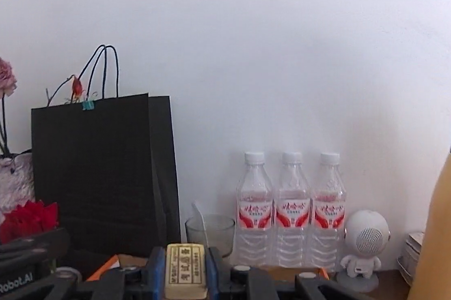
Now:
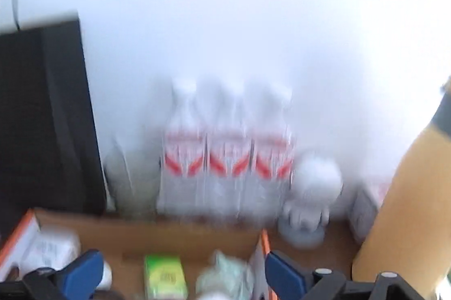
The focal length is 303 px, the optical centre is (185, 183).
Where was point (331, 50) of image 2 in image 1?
[367, 117]
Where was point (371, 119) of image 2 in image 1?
[408, 173]
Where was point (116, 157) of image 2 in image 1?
[195, 216]
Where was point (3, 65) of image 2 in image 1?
[110, 124]
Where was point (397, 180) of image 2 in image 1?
[431, 208]
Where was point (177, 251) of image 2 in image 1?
hidden
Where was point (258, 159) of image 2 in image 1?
[316, 212]
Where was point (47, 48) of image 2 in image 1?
[149, 113]
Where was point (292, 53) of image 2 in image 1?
[337, 123]
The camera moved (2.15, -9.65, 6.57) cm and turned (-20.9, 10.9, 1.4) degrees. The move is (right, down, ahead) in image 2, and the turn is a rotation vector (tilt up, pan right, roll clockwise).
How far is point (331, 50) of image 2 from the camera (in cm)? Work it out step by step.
In image 1: (367, 117)
Lens distortion: too large to triangulate
Estimated depth ≈ 36.4 cm
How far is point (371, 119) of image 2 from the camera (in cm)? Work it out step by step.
In image 1: (408, 173)
Lens distortion: too large to triangulate
Estimated depth ≈ 41.2 cm
